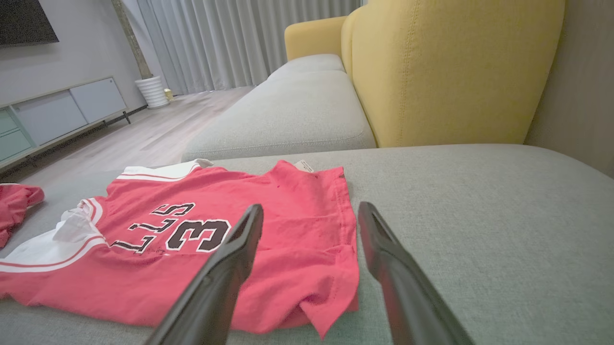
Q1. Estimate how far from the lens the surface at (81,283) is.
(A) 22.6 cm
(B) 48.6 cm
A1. (A)

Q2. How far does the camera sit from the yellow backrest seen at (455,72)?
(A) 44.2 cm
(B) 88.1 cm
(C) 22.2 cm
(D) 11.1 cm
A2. (A)

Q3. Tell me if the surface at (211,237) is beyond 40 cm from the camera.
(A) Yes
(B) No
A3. (B)

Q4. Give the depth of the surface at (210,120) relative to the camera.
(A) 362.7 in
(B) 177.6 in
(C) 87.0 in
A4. (C)

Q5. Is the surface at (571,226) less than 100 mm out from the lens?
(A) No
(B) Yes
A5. (A)

